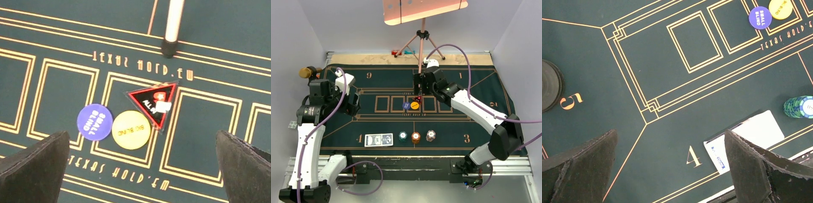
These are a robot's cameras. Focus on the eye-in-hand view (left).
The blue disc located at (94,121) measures 4.8 cm across.
